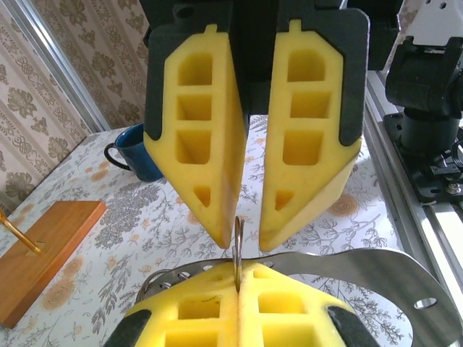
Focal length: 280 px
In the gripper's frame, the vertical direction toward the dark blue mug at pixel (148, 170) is down.
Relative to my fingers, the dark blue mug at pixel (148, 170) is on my left.
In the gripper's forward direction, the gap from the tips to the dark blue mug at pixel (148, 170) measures 39.2 cm.
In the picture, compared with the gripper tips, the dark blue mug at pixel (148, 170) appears higher.
